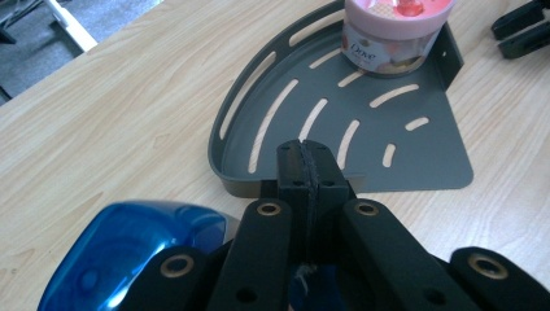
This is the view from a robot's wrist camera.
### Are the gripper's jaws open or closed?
The gripper's jaws look closed, with their tips together.

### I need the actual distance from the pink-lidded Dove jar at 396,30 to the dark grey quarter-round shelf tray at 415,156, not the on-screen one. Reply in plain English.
Estimated: 11.1 centimeters.

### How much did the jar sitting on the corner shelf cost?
I can't tell what the jar cost from this photo.

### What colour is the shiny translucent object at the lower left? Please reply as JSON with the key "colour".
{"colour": "blue"}

